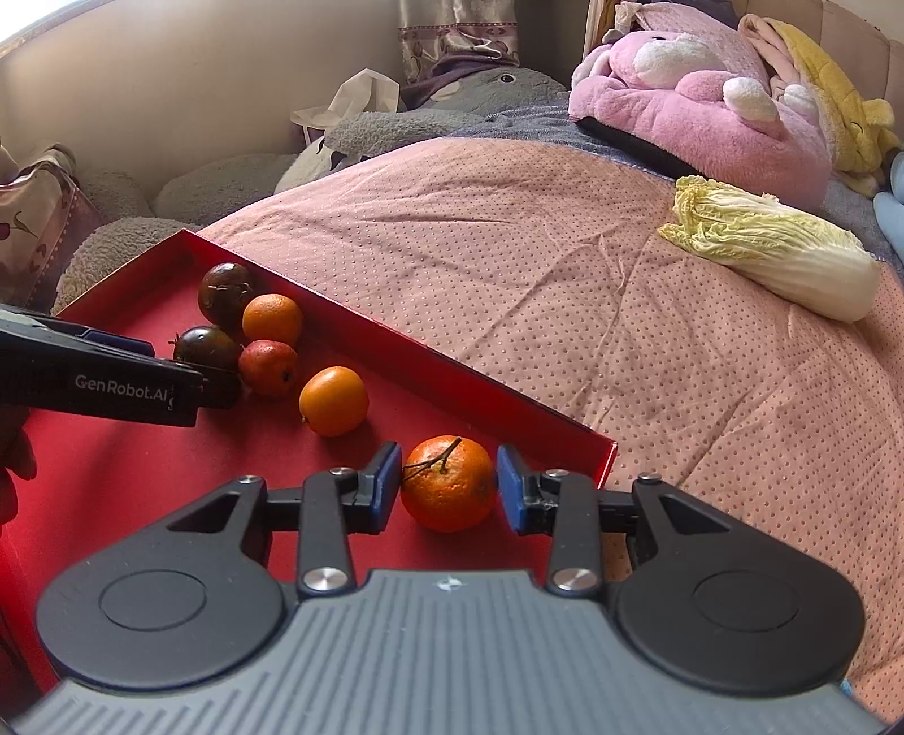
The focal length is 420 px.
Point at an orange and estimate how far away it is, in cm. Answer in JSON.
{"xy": [447, 491], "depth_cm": 12.7}
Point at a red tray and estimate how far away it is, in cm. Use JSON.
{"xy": [108, 478], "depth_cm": 16.3}
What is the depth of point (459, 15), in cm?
105.0
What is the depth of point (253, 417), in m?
0.198
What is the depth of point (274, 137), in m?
1.078
